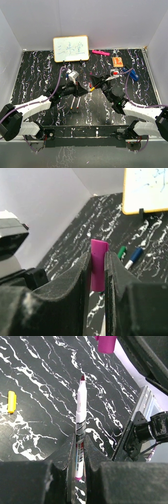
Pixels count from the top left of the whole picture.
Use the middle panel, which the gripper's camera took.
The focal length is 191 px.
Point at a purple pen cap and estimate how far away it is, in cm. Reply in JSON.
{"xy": [97, 271], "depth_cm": 14.5}
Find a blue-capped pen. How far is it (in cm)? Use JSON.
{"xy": [133, 257], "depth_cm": 46.9}
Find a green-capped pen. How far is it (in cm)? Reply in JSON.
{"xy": [121, 253], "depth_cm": 50.8}
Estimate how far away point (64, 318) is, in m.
0.052
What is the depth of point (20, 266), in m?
0.214
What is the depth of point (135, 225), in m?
0.571
